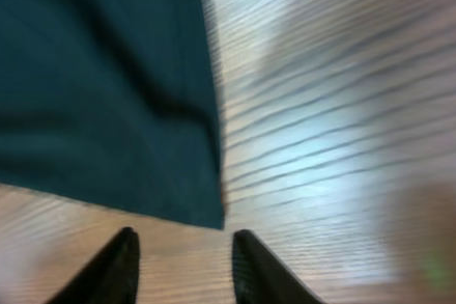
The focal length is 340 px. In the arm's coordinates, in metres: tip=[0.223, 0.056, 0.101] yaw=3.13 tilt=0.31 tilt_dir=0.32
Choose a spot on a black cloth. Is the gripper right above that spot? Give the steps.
Black cloth: pixel (34, 76)
Spot straight below the gripper: (244, 91)
Offset right in the image ~ -0.143 m
Offset up in the image ~ -0.011 m (measured parallel to the ground, though from here the point appears above the landing spot)
Image right, in the arm's axes = (cos(yaw), sin(yaw)) = (cos(3.13), sin(3.13)) = (-1.000, 0.012)
Image up, in the arm's axes = (-sin(yaw), cos(yaw)) = (-0.012, -1.000)
Move = offset right * image right + offset up * image up = -0.143 * (-1.000, 0.012) + (-0.011) * (-0.012, -1.000) = (0.143, 0.009) m
Goal = tip + move = (0.223, 0.056) + (0.143, 0.009) = (0.366, 0.065) m
Distance to move = sqrt(0.143**2 + 0.009**2) = 0.143 m
Lined up (within 0.02 m)? 0.143 >= 0.02, so no
